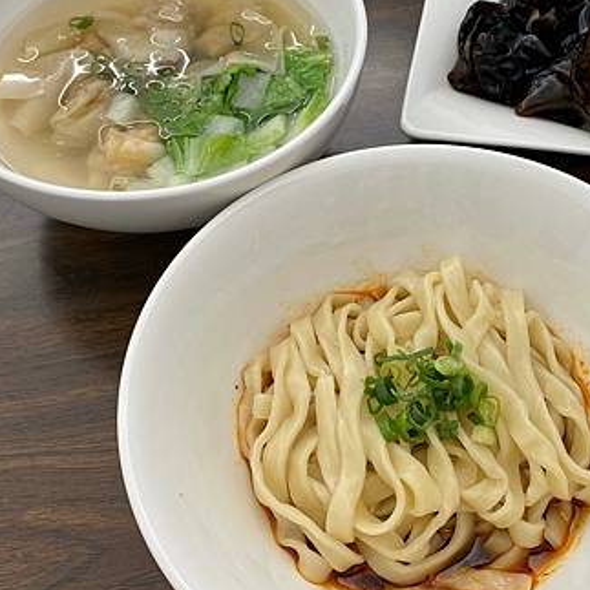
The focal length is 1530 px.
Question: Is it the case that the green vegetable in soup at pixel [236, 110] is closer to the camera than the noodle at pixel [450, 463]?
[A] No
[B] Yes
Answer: A

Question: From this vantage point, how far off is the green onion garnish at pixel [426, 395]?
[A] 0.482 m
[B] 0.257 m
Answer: A

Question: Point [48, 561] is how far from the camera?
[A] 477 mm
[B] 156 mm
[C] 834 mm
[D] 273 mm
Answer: A

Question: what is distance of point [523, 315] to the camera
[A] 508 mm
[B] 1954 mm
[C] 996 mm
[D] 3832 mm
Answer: A

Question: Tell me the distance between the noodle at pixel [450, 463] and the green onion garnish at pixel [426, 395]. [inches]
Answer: 0.9 in

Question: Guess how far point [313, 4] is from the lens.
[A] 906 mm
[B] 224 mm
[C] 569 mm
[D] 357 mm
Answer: C

